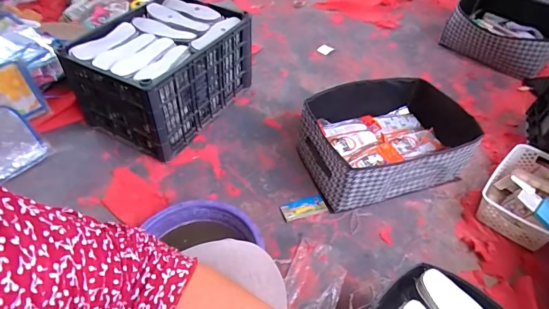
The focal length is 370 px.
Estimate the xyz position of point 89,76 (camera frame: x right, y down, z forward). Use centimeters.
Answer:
(-53.7, -22.7, 107.7)

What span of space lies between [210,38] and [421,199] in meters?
0.795

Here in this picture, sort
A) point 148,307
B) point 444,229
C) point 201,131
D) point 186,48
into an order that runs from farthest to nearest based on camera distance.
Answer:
point 201,131
point 186,48
point 444,229
point 148,307

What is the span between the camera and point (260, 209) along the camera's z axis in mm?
1021

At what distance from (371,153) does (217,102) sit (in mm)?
561

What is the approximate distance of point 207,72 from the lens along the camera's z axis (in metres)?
1.146

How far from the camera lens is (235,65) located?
128.0cm

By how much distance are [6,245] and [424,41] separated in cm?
175.0

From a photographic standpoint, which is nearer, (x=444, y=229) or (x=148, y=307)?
(x=148, y=307)

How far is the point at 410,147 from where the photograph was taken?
113.1 cm

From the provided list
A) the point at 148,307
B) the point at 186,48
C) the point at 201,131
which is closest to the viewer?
the point at 148,307

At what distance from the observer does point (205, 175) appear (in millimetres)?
1087

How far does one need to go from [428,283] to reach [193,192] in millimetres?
648

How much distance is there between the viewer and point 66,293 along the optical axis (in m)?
0.243

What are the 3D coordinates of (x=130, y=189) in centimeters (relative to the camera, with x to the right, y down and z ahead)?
(-42.4, 10.4, 109.5)

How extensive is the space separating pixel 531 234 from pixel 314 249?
55.8 cm

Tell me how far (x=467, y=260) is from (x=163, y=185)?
839 millimetres

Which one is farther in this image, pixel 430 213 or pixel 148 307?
pixel 430 213

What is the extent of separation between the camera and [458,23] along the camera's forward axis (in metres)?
1.592

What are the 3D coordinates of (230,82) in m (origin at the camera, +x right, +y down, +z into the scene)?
(-0.158, -0.254, 1.317)

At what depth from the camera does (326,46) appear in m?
1.650

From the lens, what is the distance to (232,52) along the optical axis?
4.000 ft
